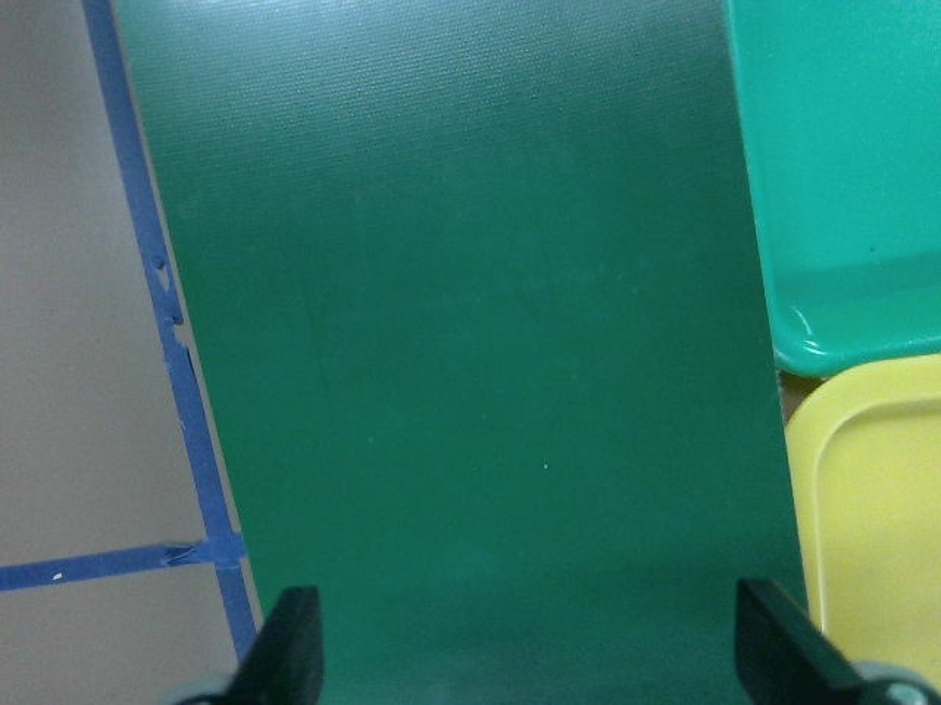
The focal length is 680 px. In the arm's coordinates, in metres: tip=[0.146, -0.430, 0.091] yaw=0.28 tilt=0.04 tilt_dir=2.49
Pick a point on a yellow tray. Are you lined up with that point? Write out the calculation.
Yellow tray: pixel (863, 436)
Spot straight below the gripper: (519, 557)
Offset right in the image ≈ 0.128 m
Offset up in the image ≈ 0.017 m
Image right, in the arm's axes = (cos(yaw), sin(yaw)) = (cos(0.28), sin(0.28)) = (0.961, 0.276)
Image up, in the arm's axes = (-sin(yaw), cos(yaw)) = (-0.276, 0.961)
Move = offset right · image right + offset up · image up = 0.128 · (0.961, 0.276) + 0.017 · (-0.276, 0.961) = (0.118, 0.052) m
Target = tip + move = (0.146, -0.430) + (0.118, 0.052) = (0.264, -0.378) m
Length of the move = √(0.118² + 0.052²) = 0.129 m
Lined up (within 0.02 m)? 0.129 ≥ 0.02, so no
